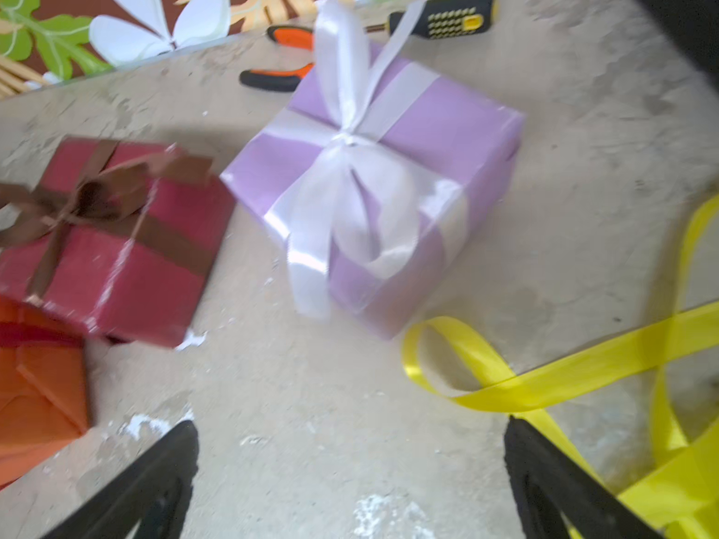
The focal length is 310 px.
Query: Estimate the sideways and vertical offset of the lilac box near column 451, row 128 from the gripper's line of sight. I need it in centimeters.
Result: 5.2 right / 7.2 up
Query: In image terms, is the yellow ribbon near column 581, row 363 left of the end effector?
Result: Nope.
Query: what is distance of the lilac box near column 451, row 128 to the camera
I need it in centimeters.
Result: 16.5
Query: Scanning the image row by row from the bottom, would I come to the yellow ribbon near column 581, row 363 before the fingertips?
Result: Nope.
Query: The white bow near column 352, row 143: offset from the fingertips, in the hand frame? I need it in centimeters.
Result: 0.1 left / 6.5 up / 11.9 forward
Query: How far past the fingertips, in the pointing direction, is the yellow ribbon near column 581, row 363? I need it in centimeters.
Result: 7.8
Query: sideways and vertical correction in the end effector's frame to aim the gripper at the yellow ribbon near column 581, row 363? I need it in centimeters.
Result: 13.6 right / 4.5 down
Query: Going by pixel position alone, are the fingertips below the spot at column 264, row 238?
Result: Yep.
